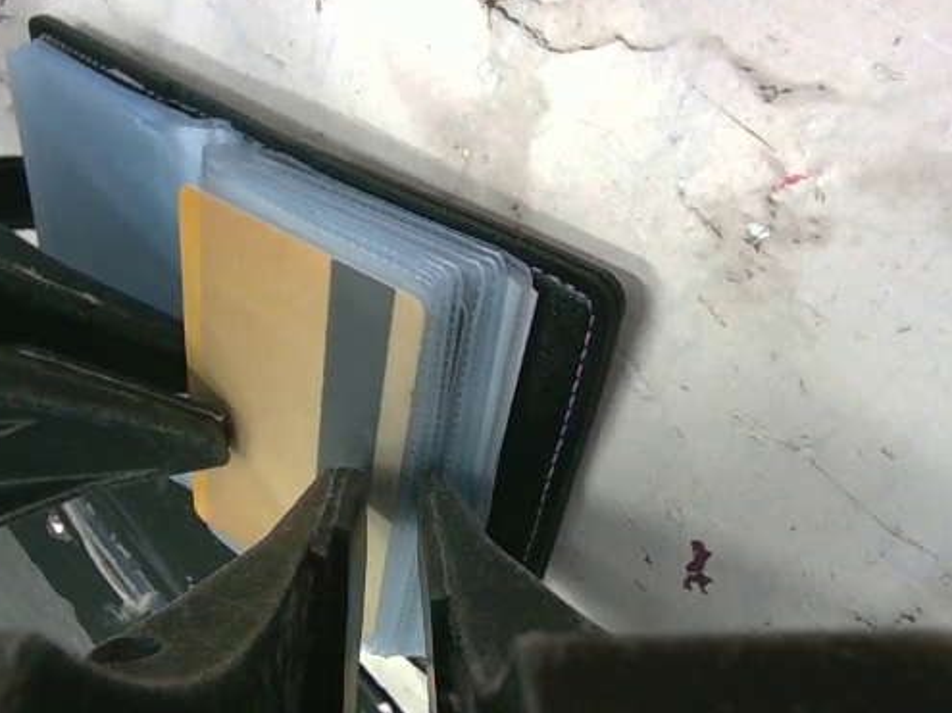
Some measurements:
Question: After a vertical flip of this frame, where would the tan-gold credit card @ (304,329) appear: left or right?
Answer: left

Question: Placing a thin print of this photo face down on a lightbox and looking down through the paper, which side would the tan-gold credit card @ (304,329) appear on: left or right?
Answer: right

